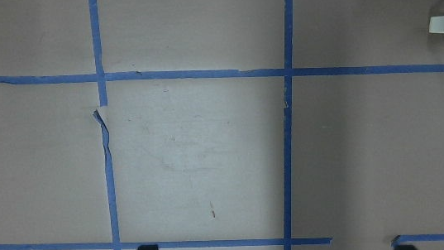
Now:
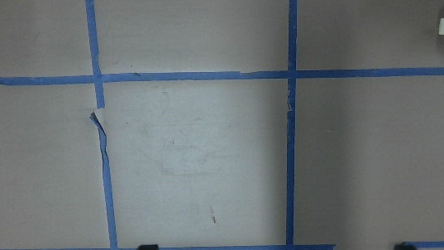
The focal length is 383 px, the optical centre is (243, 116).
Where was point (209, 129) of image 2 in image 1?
[208, 126]
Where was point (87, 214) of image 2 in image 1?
[90, 210]
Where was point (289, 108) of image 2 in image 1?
[286, 105]
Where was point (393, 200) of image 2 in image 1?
[388, 194]
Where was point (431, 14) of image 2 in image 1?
[421, 13]
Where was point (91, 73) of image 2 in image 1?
[94, 72]
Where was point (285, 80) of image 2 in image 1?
[282, 78]
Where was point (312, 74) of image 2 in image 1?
[308, 72]
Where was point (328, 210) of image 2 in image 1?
[325, 204]
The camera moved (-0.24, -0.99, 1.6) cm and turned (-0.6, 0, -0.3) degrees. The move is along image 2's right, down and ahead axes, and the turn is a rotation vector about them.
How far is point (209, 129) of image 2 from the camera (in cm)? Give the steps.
In image 1: (208, 126)
Lens distortion: small
With the camera's turn undone = (208, 126) rotated by (0.6, 0, 0.3) degrees = (208, 122)
Disparity in y = 122 - 129 = -7 px, too small to triangulate
Estimated depth: about 49.3 cm
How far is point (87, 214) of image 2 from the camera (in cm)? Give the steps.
In image 1: (90, 210)
Lens distortion: small
With the camera's turn undone = (90, 210) rotated by (0.6, 0, 0.3) degrees = (90, 205)
Disparity in y = 205 - 214 = -9 px, too small to triangulate
Estimated depth: about 51.8 cm
